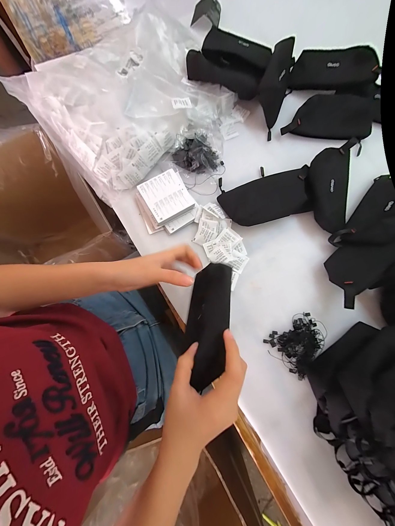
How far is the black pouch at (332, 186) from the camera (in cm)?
42.7
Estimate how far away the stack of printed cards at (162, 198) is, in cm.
43.1
